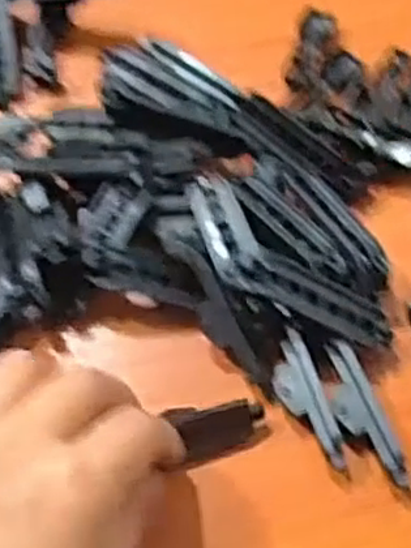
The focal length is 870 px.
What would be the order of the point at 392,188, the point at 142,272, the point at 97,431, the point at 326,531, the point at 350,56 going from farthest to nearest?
the point at 350,56
the point at 392,188
the point at 142,272
the point at 326,531
the point at 97,431

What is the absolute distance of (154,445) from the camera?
0.301 m

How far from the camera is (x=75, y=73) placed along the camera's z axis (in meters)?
0.442

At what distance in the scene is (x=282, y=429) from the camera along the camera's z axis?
0.351 meters

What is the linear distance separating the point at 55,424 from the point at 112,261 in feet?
0.313

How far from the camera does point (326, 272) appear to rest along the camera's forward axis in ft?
1.185

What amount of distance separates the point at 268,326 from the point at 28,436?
0.367 feet

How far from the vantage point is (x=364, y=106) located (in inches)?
16.68

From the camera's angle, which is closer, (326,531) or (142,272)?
(326,531)

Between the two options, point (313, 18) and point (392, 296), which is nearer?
point (392, 296)

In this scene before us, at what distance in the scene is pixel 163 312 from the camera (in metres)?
0.380

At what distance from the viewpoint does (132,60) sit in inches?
16.84

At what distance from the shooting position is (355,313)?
35.7 cm

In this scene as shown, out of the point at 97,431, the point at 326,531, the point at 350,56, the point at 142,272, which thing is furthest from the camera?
the point at 350,56

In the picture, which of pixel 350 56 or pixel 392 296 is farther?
pixel 350 56

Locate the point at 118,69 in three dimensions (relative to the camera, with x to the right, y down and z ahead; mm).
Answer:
(-42, -98, 426)

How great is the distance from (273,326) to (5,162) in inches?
5.50

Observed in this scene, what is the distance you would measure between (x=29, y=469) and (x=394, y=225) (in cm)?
20.4

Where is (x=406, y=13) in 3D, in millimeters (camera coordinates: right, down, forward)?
(108, -140, 463)

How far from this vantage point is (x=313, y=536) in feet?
1.073

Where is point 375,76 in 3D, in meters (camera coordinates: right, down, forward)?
(0.086, -0.100, 0.437)

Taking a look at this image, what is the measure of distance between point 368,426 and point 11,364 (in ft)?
0.453

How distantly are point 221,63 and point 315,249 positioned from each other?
12.7 centimetres
